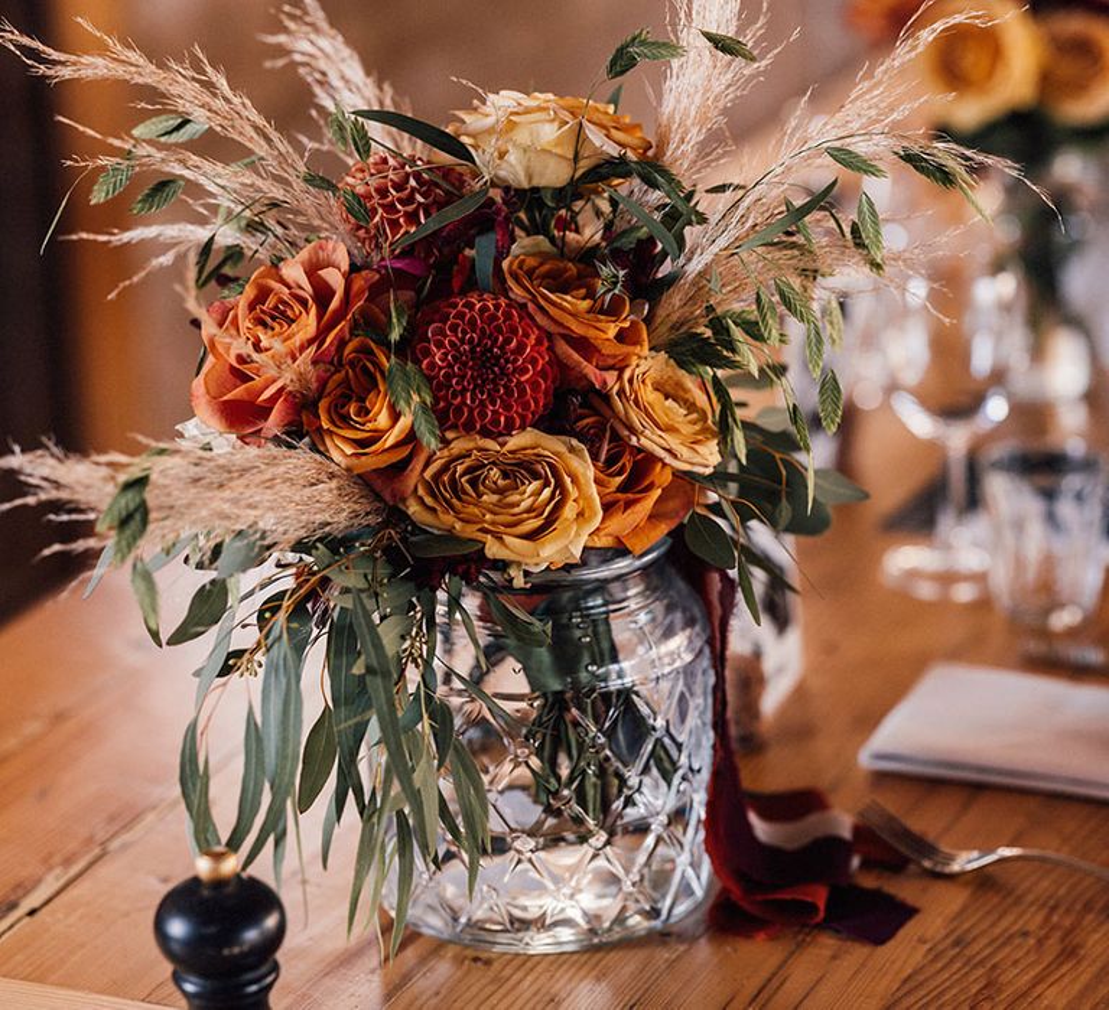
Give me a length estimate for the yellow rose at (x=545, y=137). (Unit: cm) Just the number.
7.9
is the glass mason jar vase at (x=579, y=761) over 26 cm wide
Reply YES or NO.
NO
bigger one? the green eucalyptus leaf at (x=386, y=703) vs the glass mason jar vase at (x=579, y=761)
glass mason jar vase
